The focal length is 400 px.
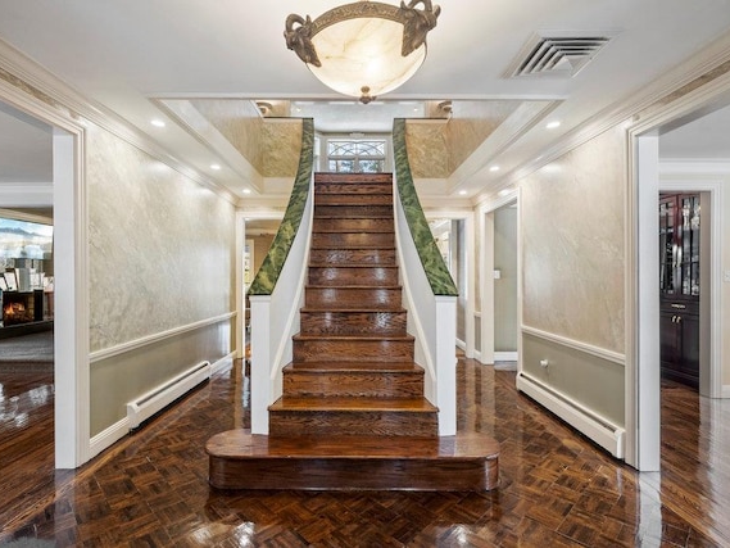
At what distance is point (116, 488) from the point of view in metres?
2.36

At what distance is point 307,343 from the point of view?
317cm

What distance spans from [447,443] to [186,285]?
3.17 metres

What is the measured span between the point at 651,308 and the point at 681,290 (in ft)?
9.29

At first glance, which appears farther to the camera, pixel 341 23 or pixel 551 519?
pixel 551 519

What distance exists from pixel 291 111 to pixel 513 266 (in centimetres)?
510

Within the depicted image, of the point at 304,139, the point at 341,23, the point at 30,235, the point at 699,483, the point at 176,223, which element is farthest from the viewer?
the point at 30,235

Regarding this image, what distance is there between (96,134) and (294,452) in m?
2.60

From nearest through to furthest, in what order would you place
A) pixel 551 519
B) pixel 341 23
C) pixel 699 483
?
pixel 341 23 < pixel 551 519 < pixel 699 483

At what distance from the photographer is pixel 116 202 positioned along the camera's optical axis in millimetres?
3042

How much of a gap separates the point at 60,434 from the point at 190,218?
248 cm

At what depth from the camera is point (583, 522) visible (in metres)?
2.10

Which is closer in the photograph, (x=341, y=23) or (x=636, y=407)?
(x=341, y=23)

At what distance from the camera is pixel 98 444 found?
2.79 metres

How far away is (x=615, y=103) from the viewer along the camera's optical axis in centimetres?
281

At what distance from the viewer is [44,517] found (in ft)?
6.71

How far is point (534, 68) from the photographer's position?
2.35 meters

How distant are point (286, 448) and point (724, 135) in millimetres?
4453

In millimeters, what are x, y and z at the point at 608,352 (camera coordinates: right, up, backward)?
(1776, -572, -2987)

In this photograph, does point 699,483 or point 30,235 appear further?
point 30,235

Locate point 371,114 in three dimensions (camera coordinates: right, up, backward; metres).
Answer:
(0.12, 3.22, -8.12)

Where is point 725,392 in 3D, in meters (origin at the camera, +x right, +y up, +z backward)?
(3.78, -1.24, -4.33)

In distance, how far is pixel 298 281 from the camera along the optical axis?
3472 mm
